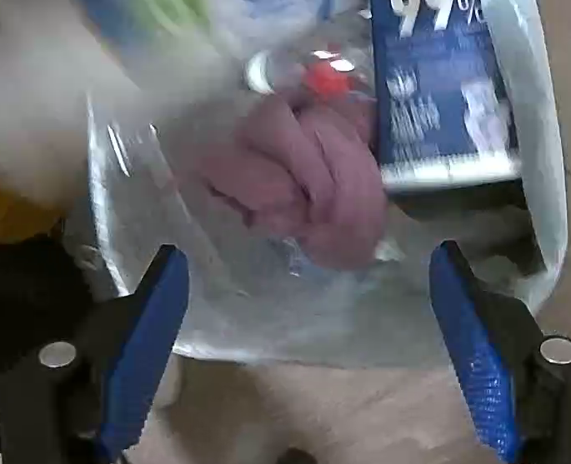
Q1. Report the depth value at the lined bin at x=532, y=104. Tell me briefly.
A1. Close to 5.0 inches.

Q2. I'm wondering how far the spot at pixel x=445, y=280 is from the spot at pixel x=127, y=197. Tell me briefly.
A2. Somewhere around 6.4 inches.

